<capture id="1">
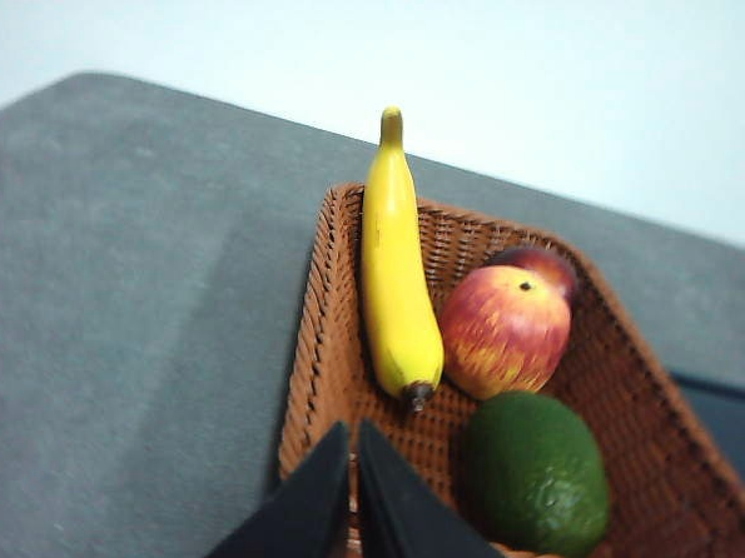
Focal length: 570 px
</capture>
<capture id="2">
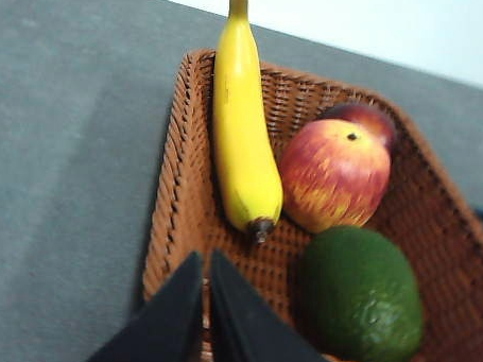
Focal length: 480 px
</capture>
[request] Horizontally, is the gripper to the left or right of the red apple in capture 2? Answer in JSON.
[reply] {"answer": "left"}
